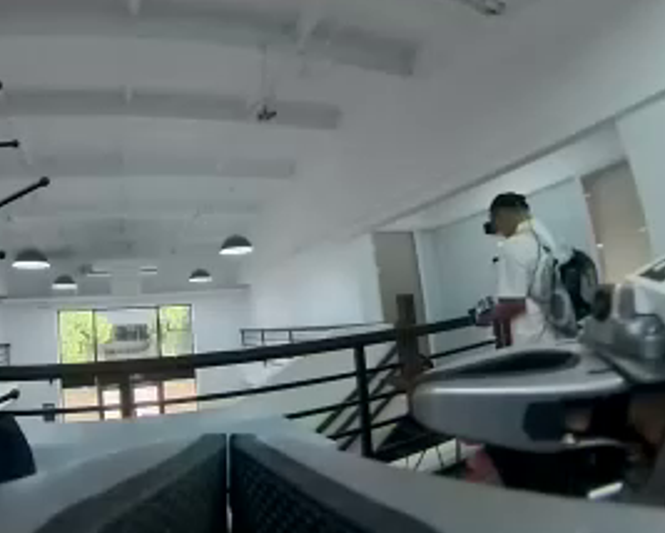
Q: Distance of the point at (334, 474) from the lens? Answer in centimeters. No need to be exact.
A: 8 cm
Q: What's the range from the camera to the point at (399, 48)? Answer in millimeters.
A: 3534 mm
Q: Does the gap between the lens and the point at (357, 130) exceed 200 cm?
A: yes
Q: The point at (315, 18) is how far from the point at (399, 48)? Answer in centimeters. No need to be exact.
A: 110 cm
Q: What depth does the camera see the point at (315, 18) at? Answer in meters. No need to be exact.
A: 2.80 m
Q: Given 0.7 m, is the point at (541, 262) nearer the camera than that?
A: no
